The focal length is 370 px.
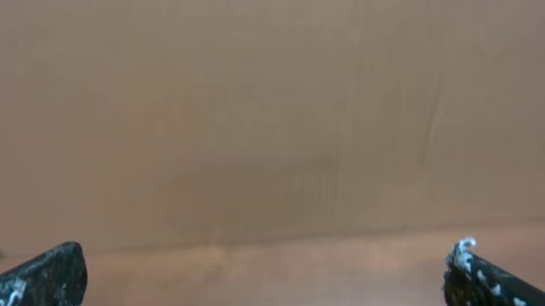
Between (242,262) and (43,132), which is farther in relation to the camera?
(242,262)

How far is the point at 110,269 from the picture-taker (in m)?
0.729

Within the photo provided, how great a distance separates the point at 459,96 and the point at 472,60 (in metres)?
0.059

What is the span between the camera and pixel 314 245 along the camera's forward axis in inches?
29.41

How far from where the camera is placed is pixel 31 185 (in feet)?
2.113

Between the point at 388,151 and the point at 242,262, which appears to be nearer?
the point at 388,151

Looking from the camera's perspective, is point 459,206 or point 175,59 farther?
point 459,206

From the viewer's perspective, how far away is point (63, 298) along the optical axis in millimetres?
87

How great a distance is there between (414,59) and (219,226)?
1.513 feet

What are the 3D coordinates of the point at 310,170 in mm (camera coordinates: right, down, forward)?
(65, 29, 643)

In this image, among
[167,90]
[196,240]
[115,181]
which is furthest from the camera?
[196,240]

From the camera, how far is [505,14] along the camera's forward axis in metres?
0.480

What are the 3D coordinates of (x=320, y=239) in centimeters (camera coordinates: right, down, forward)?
(9.6, 17.4, 75.5)

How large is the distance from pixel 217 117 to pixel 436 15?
33.8 centimetres

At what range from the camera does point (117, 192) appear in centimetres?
66.1

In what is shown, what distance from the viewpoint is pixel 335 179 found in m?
0.659

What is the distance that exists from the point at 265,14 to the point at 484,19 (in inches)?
11.54

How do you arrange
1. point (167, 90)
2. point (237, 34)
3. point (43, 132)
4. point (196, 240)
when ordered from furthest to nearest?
point (196, 240) > point (43, 132) > point (167, 90) > point (237, 34)

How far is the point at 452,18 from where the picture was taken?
48.2 centimetres

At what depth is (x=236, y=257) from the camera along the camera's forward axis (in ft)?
2.407

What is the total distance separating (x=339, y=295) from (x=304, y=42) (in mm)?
440

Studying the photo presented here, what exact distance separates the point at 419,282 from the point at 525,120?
0.331 metres

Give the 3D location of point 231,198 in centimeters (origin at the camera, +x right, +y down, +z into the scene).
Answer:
(-7.5, 8.2, 68.0)
